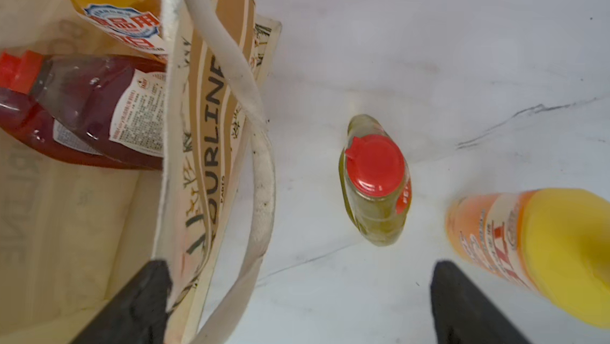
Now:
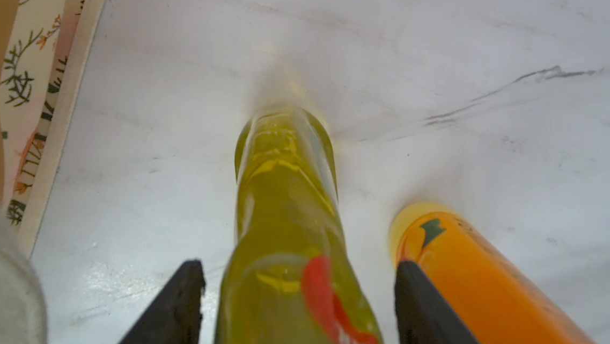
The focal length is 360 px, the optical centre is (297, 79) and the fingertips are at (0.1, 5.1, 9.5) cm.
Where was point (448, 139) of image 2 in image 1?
[474, 157]
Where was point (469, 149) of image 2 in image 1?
[490, 162]
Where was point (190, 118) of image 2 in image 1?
[307, 155]
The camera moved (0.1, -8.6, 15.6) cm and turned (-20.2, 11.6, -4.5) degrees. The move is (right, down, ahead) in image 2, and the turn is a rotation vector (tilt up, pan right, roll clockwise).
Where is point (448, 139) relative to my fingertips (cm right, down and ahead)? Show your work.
Match in image 1: (474, 157)
Lens distortion: small
Corrected for the turn = (474, 157) rotated by (20.2, -11.6, 4.5) degrees = (387, 37)
Disparity in y = 37 − 139 = -102 px
Pixels from centre = 37 − 79 = -42 px
Depth = (focal length × move down − pixels from centre × move ahead) ÷ disparity = (360 × (-8.6) − (-42) × 15.6) ÷ (-102) = (-3096 − (-655.2)) ÷ (-102) = -2440.8 ÷ (-102) = 23.9 cm
Right of the camera ≈ 10.0 cm
Down from the camera ≈ 3.7 cm
Offset = (right, down, depth) − fingertips = (10.0, 3.7, 23.9) − (0.1, 5.1, 9.5) = (9.9, -1.4, 14.4) cm
Would the fingertips close on that exact spot? no
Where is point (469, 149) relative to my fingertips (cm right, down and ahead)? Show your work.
Match in image 1: (490, 162)
Lens distortion: small
Corrected for the turn = (490, 162) rotated by (20.2, -11.6, 4.5) degrees = (399, 42)
Disparity in y = 42 − 149 = -107 px
Pixels from centre = 42 − 79 = -37 px
Depth = (focal length × move down − pixels from centre × move ahead) ÷ disparity = (360 × (-8.6) − (-37) × 15.6) ÷ (-107) = (-3096 − (-577.2)) ÷ (-107) = -2518.8 ÷ (-107) = 23.5 cm
Right of the camera ≈ 11.3 cm
Down from the camera ≈ 4.3 cm
Offset = (right, down, depth) − fingertips = (11.3, 4.3, 23.5) − (0.1, 5.1, 9.5) = (11.2, -0.8, 14.0) cm
Would the fingertips close on that exact spot? no
